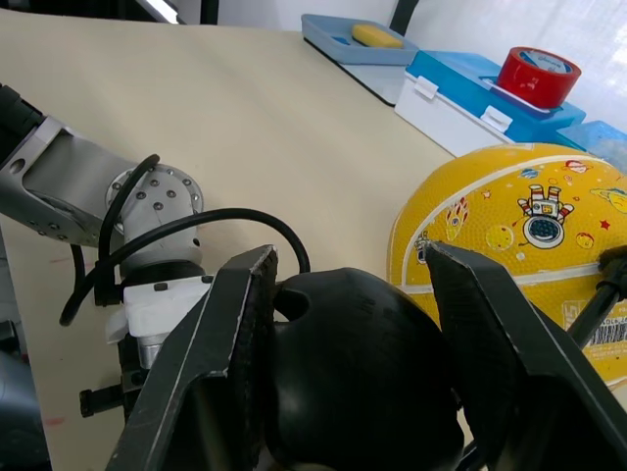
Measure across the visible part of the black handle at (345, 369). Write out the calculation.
Physical size: about 3.8 cm
Edges: (269, 369), (451, 369)
Size in the image = 451 - 269 = 182 px
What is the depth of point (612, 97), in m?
0.73
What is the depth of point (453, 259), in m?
0.09
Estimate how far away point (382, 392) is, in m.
0.07
